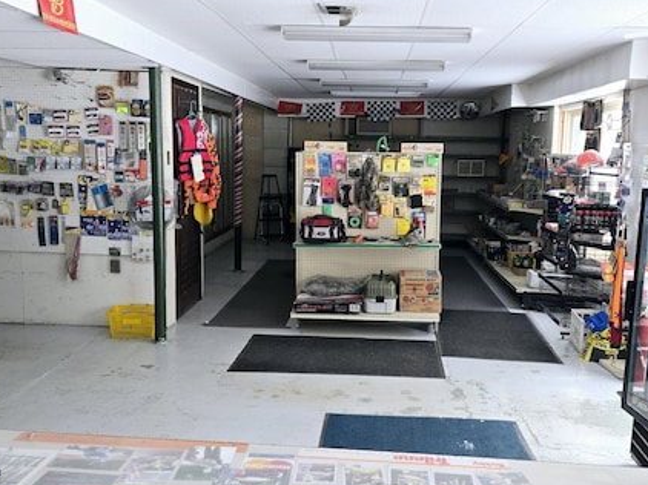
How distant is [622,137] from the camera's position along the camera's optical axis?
19.7ft

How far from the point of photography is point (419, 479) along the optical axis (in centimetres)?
196

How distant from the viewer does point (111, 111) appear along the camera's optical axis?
5993 mm

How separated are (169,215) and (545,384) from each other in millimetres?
3677

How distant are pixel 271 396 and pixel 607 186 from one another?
450 centimetres

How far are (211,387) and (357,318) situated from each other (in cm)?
174

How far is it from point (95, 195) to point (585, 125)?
5.36 metres

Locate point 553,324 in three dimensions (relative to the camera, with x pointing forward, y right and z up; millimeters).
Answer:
(6461, 2353, -842)

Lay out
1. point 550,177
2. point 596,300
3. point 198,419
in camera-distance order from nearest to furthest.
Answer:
point 198,419, point 596,300, point 550,177

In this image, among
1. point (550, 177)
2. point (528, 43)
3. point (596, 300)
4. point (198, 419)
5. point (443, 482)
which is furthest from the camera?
point (550, 177)

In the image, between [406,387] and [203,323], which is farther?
[203,323]

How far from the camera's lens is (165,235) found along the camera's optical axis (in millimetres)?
6089

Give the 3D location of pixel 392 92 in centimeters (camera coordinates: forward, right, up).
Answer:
(1082, 116, 252)

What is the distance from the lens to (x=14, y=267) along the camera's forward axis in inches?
250

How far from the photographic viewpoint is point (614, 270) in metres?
5.35

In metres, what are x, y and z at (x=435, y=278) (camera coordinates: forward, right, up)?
(6.15, 1.08, -0.35)

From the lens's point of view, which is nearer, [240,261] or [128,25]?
[128,25]

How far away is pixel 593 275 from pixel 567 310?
1.91 feet

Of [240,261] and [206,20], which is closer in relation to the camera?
[206,20]

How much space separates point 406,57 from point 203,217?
2.76 metres

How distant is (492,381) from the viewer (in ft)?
15.9

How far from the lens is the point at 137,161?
19.8ft

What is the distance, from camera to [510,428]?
13.2ft
